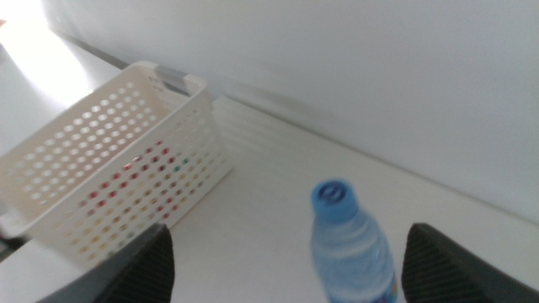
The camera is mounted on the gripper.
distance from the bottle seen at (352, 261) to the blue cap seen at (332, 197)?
About 47 millimeters
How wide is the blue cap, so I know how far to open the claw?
About 32 millimeters
